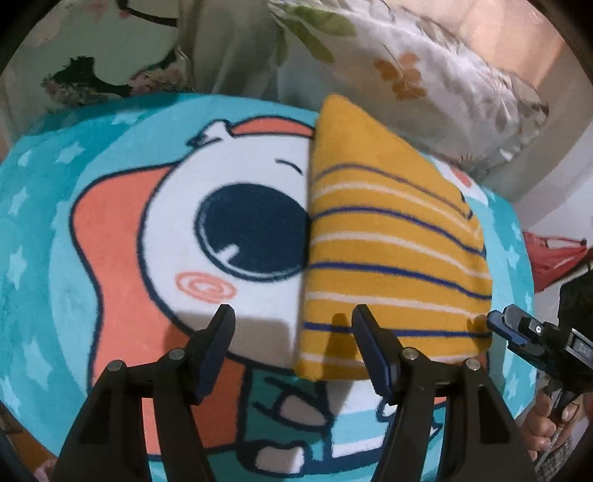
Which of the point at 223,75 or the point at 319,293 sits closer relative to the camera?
the point at 319,293

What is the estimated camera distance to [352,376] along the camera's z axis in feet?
0.407

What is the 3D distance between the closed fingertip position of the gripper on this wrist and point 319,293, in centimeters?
2.6

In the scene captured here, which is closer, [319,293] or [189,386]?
[189,386]

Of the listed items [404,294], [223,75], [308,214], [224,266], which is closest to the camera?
[404,294]

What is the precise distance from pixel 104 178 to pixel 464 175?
22.07 inches

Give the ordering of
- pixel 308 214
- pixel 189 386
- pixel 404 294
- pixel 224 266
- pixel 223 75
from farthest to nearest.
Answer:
pixel 223 75 → pixel 308 214 → pixel 224 266 → pixel 404 294 → pixel 189 386

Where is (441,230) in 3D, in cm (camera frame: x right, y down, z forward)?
(12.9, -1.5, 16.9)

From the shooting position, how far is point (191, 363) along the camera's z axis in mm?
68

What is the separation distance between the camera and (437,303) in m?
0.150

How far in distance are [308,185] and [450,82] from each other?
10.11 inches

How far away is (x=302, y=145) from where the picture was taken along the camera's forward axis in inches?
9.85

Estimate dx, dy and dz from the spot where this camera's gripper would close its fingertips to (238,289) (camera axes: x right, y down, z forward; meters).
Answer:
(-0.041, -0.003, 0.035)

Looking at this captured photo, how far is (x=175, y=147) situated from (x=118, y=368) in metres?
0.224

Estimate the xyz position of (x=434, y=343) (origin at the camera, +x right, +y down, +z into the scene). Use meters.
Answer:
(0.109, 0.075, 0.140)

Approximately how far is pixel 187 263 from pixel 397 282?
0.512 feet

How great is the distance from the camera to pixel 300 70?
0.239 metres

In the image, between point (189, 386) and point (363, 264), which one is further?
point (363, 264)

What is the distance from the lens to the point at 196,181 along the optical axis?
0.195 meters

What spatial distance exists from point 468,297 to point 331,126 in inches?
8.57

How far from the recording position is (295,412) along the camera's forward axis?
13.4 cm

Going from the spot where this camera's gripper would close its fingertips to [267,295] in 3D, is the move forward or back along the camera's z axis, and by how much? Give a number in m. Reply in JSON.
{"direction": "forward", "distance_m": 0.039}

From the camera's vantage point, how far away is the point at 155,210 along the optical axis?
0.570 ft

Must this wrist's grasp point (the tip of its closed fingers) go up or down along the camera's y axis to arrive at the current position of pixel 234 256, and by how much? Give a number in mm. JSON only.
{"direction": "up", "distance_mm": 27}

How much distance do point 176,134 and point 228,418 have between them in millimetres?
284

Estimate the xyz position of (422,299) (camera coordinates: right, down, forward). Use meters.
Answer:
(0.095, 0.039, 0.147)

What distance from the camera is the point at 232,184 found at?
0.202 m
